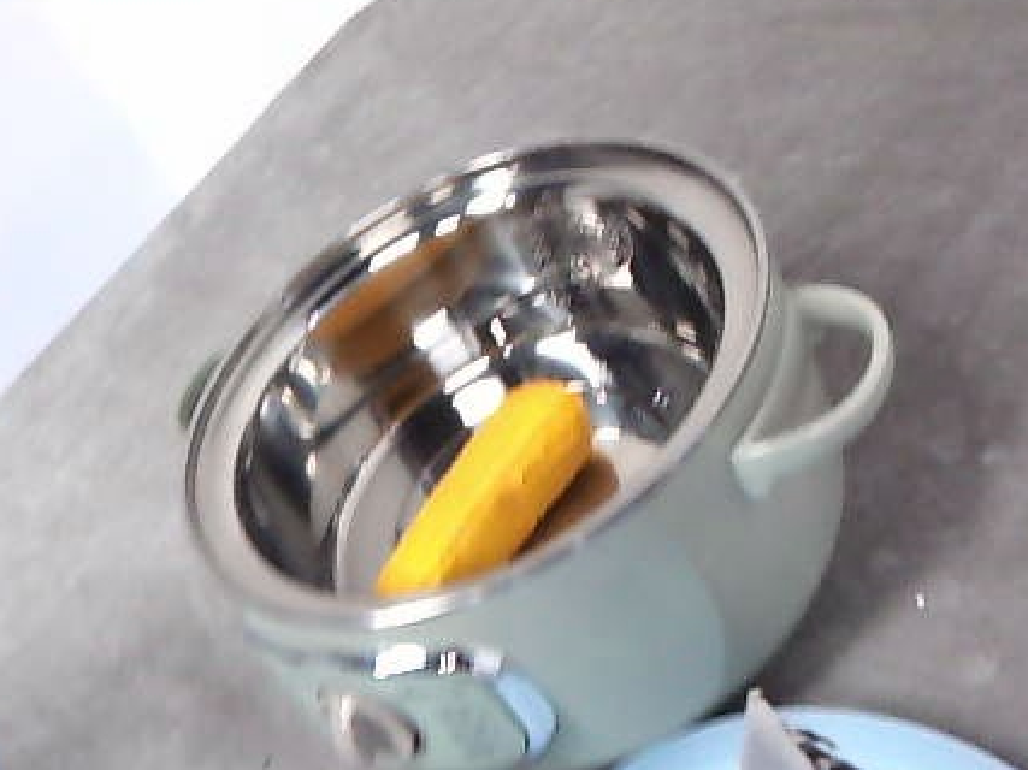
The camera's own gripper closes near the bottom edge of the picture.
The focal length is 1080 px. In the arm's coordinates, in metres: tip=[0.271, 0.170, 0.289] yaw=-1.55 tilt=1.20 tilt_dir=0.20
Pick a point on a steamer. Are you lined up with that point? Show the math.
Steamer: pixel (672, 617)
Spot straight below the gripper: below the image
Error right in the image ~ 0.023 m
Error up in the image ~ 0.163 m
Image right, in the arm's axes = (cos(yaw), sin(yaw)) = (cos(-1.55), sin(-1.55)) = (0.021, -1.000)
Image up, in the arm's axes = (-sin(yaw), cos(yaw)) = (1.000, 0.021)
Move = error right * image right + error up * image up = 0.023 * (0.021, -1.000) + 0.163 * (1.000, 0.021) = (0.163, -0.020) m
New position = tip + move = (0.271, 0.170) + (0.163, -0.020) = (0.434, 0.150) m
Distance to move = sqrt(0.163**2 + (-0.020)**2) = 0.164 m
Lined up (within 0.02 m)? 0.164 >= 0.02, so no
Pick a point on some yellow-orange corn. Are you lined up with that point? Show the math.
Yellow-orange corn: pixel (497, 480)
Spot straight below the gripper: below the image
Error right in the image ~ -0.028 m
Error up in the image ~ 0.242 m
Image right, in the arm's axes = (cos(yaw), sin(yaw)) = (cos(-1.55), sin(-1.55)) = (0.021, -1.000)
Image up, in the arm's axes = (-sin(yaw), cos(yaw)) = (1.000, 0.021)
Move = error right * image right + error up * image up = -0.028 * (0.021, -1.000) + 0.242 * (1.000, 0.021) = (0.241, 0.033) m
New position = tip + move = (0.271, 0.170) + (0.241, 0.033) = (0.512, 0.203) m
Distance to move = sqrt(0.241**2 + 0.033**2) = 0.243 m
Lined up (within 0.02 m)? 0.243 >= 0.02, so no
